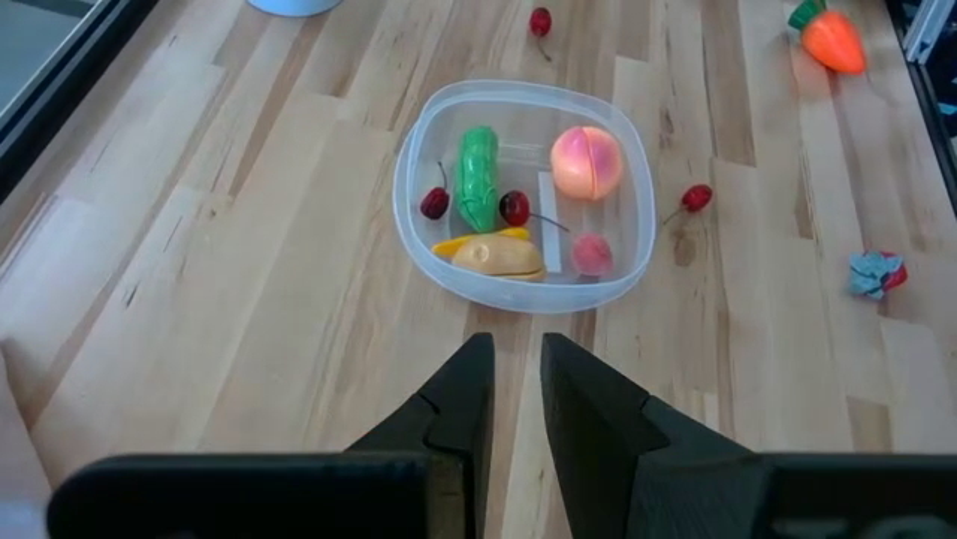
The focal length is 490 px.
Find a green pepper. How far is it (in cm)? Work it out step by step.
Pixel: (476, 174)
Edge pixels: (456, 179), (495, 179)
Apparent size = 495 - 456 = 39 px
True size: about 2.7 cm
Distance = focal length * true size / apparent size = 490 * 2.7 / 39 = 33.9 cm
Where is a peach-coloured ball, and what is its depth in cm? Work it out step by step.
Pixel: (586, 151)
Edge pixels: (586, 126), (586, 199)
Apparent size = 199 - 126 = 73 px
True size: about 5.1 cm
Distance = focal length * true size / apparent size = 490 * 5.1 / 73 = 34.2 cm
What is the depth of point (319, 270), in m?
0.32
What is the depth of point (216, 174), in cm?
34.5
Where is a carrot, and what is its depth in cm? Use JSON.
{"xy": [829, 32], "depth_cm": 47.8}
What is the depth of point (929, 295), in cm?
37.9
